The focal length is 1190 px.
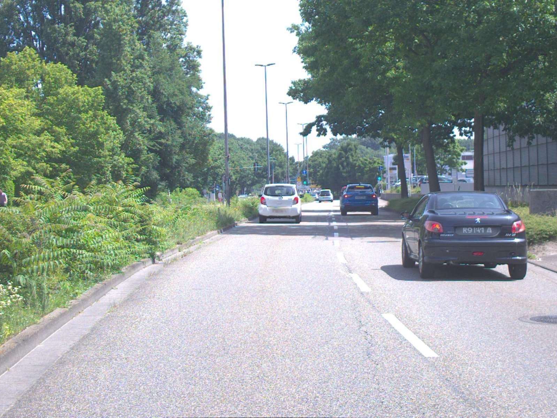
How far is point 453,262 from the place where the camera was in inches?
700

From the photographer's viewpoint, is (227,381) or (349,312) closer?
(227,381)

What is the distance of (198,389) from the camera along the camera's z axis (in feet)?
29.7

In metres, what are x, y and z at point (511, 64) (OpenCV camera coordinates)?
(6.65, -4.11, 34.18)

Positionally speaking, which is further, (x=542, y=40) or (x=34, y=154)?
(x=34, y=154)

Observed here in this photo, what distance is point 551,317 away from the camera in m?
13.7

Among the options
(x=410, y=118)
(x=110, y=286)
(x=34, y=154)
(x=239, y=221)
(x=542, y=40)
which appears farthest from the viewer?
(x=34, y=154)

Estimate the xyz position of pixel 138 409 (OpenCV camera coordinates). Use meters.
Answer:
(-0.96, 1.36, 8.17)

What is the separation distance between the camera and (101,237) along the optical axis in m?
16.4

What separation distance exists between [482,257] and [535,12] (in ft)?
58.4

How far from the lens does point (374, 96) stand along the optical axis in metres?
50.4

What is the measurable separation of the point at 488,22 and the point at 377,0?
11.3 feet

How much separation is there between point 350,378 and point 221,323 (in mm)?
3742

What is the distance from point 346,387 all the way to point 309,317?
464 centimetres

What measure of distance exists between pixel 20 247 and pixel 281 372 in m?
4.37

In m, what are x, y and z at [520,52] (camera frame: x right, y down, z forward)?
(7.24, -4.64, 35.79)

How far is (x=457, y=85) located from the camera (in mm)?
35498

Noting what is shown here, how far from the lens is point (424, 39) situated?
38.4 metres

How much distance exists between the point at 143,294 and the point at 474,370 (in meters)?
7.64

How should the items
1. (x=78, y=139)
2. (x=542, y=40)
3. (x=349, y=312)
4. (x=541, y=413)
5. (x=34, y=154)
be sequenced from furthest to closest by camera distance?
(x=78, y=139), (x=34, y=154), (x=542, y=40), (x=349, y=312), (x=541, y=413)

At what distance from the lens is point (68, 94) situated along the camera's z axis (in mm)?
78601

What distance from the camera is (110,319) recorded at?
13526mm

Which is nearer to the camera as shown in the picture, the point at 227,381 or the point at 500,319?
the point at 227,381
